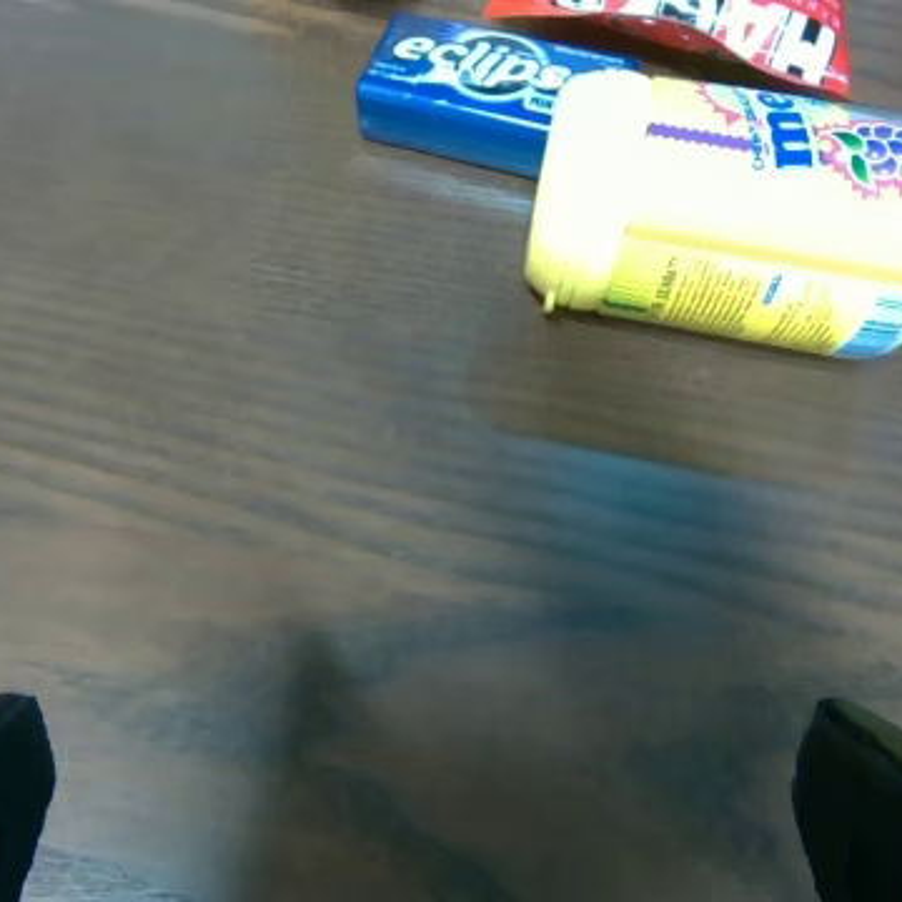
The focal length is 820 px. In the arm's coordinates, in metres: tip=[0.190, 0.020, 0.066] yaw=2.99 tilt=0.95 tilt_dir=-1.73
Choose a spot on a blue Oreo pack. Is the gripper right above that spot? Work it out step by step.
Blue Oreo pack: at (457, 86)
Going straight down, the gripper lands at: (406, 803)
Gap right in the image: about 0.011 m
Gap up in the image: about 0.185 m
Image right, in the arm's axes = (cos(yaw), sin(yaw)) = (cos(2.99), sin(2.99)) = (-0.989, 0.151)
Image up, in the arm's axes = (-sin(yaw), cos(yaw)) = (-0.151, -0.989)
Move = gap right * image right + gap up * image up = 0.011 * (-0.989, 0.151) + 0.185 * (-0.151, -0.989) = (-0.039, -0.181) m
Goal = tip + move = (0.190, 0.020) + (-0.039, -0.181) = (0.151, -0.161) m
Distance to move = sqrt((-0.039)^2 + (-0.181)^2) = 0.185 m
Lined up (within 0.02 m)? 0.185 >= 0.02, so no
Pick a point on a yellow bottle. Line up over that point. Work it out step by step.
Yellow bottle: at (752, 214)
Going straight down, the gripper lands at: (406, 803)
Gap right in the image: about 0.072 m
Gap up in the image: about 0.113 m
Image right, in the arm's axes = (cos(yaw), sin(yaw)) = (cos(2.99), sin(2.99)) = (-0.989, 0.151)
Image up, in the arm's axes = (-sin(yaw), cos(yaw)) = (-0.151, -0.989)
Move = gap right * image right + gap up * image up = 0.072 * (-0.989, 0.151) + 0.113 * (-0.151, -0.989) = (-0.088, -0.101) m
Goal = tip + move = (0.190, 0.020) + (-0.088, -0.101) = (0.102, -0.081) m
Distance to move = sqrt((-0.088)^2 + (-0.101)^2) = 0.134 m
Lined up before the move (within 0.02 m)? 0.134 >= 0.02, so no
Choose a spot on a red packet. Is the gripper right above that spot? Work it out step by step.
Red packet: at (780, 36)
Going straight down, the gripper lands at: (406, 803)
Gap right in the image: about 0.110 m
Gap up in the image: about 0.214 m
Image right, in the arm's axes = (cos(yaw), sin(yaw)) = (cos(2.99), sin(2.99)) = (-0.989, 0.151)
Image up, in the arm's axes = (-sin(yaw), cos(yaw)) = (-0.151, -0.989)
Move = gap right * image right + gap up * image up = 0.110 * (-0.989, 0.151) + 0.214 * (-0.151, -0.989) = (-0.141, -0.195) m
Goal = tip + move = (0.190, 0.020) + (-0.141, -0.195) = (0.049, -0.175) m
Distance to move = sqrt((-0.141)^2 + (-0.195)^2) = 0.241 m
Lined up (within 0.02 m)? 0.241 >= 0.02, so no
